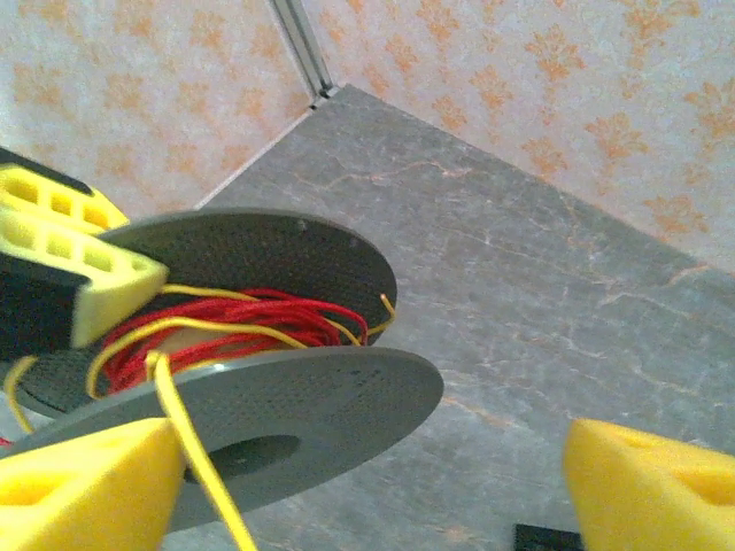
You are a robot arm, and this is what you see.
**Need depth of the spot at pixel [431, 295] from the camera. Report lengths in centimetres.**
49.1 cm

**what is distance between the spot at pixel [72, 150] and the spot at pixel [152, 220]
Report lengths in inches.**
21.4 in

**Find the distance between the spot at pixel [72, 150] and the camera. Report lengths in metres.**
0.585 m

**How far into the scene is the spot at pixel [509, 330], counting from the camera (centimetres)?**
44.8 cm

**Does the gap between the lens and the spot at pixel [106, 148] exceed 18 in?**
yes

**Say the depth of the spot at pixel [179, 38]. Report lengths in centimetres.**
59.9 cm

